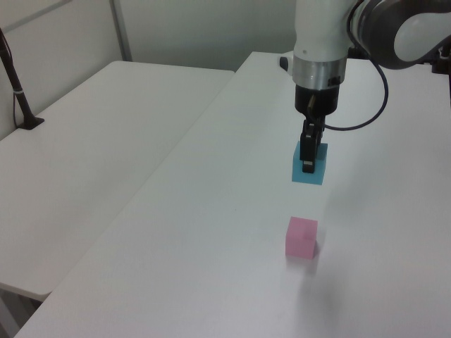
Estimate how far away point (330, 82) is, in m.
0.702
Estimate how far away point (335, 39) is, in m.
0.660
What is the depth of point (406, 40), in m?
0.583
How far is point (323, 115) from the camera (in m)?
0.744
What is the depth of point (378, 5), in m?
0.613
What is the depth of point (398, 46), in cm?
58.9
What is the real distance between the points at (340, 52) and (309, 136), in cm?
14.6
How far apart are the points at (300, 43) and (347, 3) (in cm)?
9.0
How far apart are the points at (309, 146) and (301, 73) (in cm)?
12.8
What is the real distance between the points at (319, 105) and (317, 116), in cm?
2.1
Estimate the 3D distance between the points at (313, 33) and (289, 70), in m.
0.104
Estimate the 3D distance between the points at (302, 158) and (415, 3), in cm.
30.6
